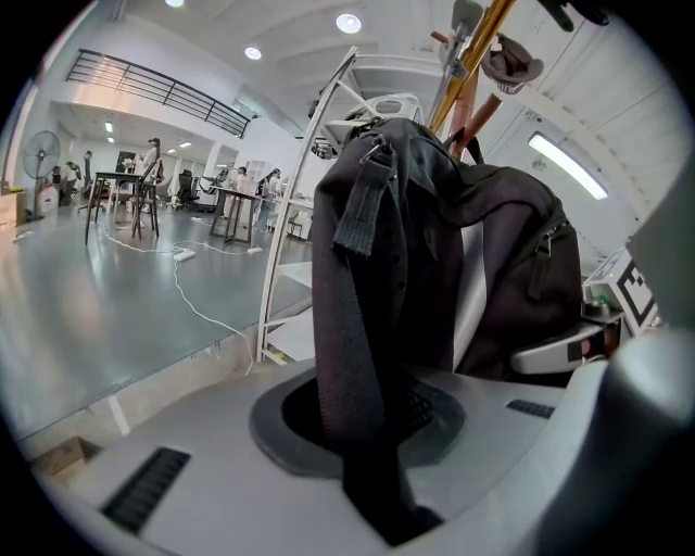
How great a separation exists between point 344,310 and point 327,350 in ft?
0.07

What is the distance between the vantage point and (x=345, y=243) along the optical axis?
0.307 feet

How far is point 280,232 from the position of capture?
0.76 metres

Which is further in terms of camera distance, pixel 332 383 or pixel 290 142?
pixel 290 142

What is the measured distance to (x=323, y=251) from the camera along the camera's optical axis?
94 mm

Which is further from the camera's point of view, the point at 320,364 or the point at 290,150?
the point at 290,150

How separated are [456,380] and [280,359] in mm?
1113

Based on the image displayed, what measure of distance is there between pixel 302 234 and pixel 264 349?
3893 millimetres

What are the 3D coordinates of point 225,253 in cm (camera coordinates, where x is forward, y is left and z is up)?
(172.7, 154.9, 28.1)

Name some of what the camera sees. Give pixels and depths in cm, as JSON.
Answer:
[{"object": "flat webbing strap", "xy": [353, 327], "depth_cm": 7.9}]

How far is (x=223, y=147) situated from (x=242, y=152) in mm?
778

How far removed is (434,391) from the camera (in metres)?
0.06

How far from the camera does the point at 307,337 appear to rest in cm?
113.1

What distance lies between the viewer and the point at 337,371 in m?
0.07

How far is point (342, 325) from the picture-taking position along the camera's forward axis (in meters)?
0.08

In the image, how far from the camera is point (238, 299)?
1.07 meters

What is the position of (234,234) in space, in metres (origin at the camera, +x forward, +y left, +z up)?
(2.368, 1.960, 0.713)

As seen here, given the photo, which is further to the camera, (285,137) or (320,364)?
(285,137)
